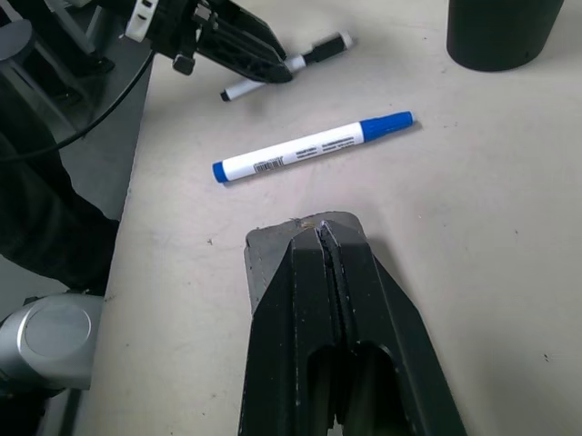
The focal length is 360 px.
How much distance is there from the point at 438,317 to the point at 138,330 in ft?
0.485

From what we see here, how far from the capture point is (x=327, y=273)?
75 mm

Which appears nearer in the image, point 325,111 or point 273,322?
point 273,322

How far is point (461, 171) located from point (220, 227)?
0.452ft

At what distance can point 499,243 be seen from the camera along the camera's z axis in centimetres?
16.7

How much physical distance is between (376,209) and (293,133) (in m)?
0.082

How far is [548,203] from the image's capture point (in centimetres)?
17.2

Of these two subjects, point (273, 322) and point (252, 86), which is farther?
point (252, 86)

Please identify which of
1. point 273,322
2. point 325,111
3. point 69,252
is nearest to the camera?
point 273,322

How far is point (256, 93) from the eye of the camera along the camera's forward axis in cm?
27.3

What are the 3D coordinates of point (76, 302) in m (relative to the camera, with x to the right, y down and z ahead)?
(-0.216, 0.087, 0.370)

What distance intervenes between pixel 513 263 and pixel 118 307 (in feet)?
0.656

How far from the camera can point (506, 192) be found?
0.181 metres

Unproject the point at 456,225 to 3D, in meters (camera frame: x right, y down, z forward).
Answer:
(0.084, 0.004, 0.178)

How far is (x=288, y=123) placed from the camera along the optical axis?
0.247 m

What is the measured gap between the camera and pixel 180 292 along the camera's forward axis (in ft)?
0.637

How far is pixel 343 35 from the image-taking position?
28.1 cm

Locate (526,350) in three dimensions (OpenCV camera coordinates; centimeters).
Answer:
(9.4, 5.2, 14.1)

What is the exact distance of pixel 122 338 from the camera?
188 millimetres

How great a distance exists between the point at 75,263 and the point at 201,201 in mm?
786

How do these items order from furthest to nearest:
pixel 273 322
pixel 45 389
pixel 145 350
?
pixel 45 389
pixel 145 350
pixel 273 322

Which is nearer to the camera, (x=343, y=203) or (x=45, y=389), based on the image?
(x=343, y=203)

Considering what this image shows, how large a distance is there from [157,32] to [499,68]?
213 millimetres
